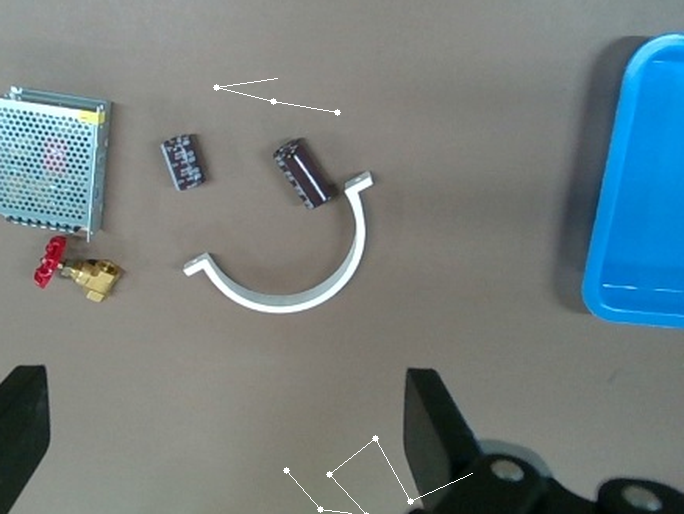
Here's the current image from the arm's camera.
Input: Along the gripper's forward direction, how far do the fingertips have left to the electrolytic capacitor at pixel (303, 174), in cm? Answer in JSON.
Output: {"answer_cm": 39.0}
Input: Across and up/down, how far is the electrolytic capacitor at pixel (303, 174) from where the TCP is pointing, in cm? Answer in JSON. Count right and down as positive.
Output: {"right_cm": 4.5, "down_cm": -2.6}
